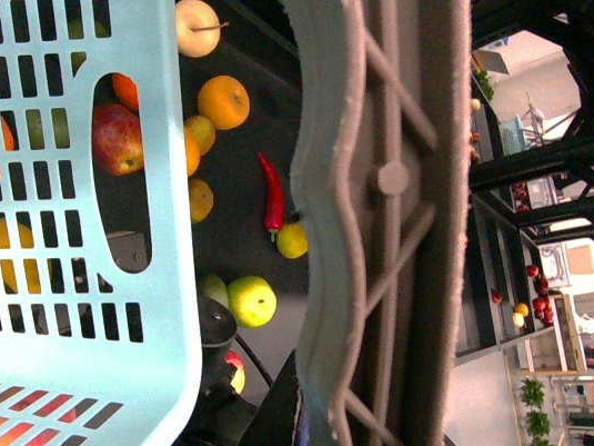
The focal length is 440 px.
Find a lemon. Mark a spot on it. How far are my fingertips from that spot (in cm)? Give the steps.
Where the fingertips would meet: at (328, 365), depth: about 10.2 cm
Lemon: at (199, 191), depth: about 60.4 cm
Ahead = object depth - fingertip depth = 60.4 - 10.2 = 50.2 cm
Right of the fingertips: about -13.2 cm
Down from the fingertips: about -13.1 cm
Total distance = sqrt(ahead^2 + right^2 + down^2) = sqrt(50.2^2 + (-13.2)^2 + (-13.1)^2) = 53.5 cm
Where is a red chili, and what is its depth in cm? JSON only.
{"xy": [275, 200], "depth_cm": 78.6}
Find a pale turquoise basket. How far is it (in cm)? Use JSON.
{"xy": [130, 386], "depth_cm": 23.8}
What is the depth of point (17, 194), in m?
0.247
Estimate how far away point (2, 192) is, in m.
0.239
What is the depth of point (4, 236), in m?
0.254
